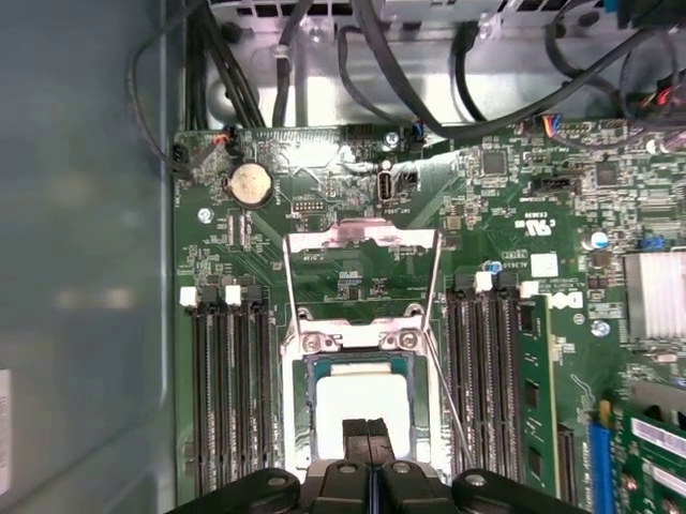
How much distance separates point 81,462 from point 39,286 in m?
0.060

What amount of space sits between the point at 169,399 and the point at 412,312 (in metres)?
0.124

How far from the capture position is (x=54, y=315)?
0.408 ft

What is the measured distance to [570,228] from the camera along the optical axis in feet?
0.702

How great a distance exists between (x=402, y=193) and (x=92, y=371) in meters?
0.153

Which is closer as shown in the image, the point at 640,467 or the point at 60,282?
the point at 60,282

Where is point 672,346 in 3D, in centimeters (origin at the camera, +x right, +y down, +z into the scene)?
(16.6, 4.3, 21.0)

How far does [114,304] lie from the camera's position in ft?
0.521

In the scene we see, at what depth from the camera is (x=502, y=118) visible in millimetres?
209

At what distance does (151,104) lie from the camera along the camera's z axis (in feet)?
0.646

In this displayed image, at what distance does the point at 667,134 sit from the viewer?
21.7 cm

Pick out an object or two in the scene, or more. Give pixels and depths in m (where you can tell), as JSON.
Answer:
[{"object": "motherboard", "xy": [515, 214], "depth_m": 0.214}, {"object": "cpu", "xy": [359, 405], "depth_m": 0.199}, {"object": "wire lever", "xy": [449, 397]}, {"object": "hinged load plate", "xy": [363, 239], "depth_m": 0.210}]

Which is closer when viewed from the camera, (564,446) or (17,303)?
(17,303)

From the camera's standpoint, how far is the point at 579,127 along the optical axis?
21.7 centimetres

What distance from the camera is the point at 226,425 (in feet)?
0.664

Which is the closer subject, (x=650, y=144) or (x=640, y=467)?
(x=640, y=467)

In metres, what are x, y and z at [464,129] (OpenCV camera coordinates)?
(0.060, -0.064, 0.206)

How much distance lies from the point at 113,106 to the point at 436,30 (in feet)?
0.560
